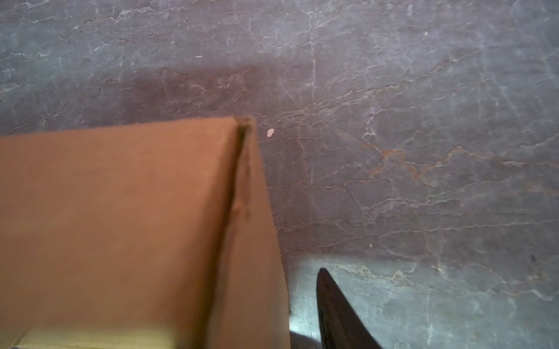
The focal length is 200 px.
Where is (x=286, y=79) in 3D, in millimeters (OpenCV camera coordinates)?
(9, -73, 171)

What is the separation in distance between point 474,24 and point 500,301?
0.647 ft

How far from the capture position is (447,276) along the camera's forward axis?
0.137 metres

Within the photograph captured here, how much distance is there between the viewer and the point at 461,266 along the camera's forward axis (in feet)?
0.448

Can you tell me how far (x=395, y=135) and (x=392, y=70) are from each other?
0.174 feet

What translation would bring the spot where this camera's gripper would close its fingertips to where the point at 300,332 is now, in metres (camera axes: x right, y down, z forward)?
(0.018, 0.059, 0.046)

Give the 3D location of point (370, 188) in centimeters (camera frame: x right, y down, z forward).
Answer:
(7.2, 1.3, 15.0)

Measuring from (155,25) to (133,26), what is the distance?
0.080 feet

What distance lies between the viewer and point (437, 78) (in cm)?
15.7

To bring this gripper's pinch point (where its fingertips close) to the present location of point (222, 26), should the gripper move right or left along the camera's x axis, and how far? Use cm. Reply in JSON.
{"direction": "left", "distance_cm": 5.0}

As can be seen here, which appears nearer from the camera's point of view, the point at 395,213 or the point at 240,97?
the point at 395,213

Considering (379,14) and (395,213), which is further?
(379,14)

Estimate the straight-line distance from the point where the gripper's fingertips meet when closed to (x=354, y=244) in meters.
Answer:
0.078

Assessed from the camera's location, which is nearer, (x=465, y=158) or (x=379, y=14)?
(x=465, y=158)

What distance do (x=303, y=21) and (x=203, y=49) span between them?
0.095 m

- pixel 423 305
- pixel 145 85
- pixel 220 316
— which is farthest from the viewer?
pixel 145 85

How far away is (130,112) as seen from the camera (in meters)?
0.183

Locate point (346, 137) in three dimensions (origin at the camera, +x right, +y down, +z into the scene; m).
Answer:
(0.057, -0.024, 0.158)

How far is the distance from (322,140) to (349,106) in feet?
0.112

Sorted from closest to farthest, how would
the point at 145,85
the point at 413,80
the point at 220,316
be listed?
the point at 220,316 → the point at 413,80 → the point at 145,85

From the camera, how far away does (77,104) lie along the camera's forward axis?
0.625ft

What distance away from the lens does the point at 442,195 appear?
5.69 inches

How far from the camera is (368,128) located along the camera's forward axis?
0.516ft

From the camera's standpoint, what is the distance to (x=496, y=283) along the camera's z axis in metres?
0.133

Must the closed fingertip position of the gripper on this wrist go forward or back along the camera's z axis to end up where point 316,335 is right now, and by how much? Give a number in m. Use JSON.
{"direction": "forward", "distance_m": 0.045}

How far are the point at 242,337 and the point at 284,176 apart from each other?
4.03 inches

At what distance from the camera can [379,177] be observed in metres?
0.151
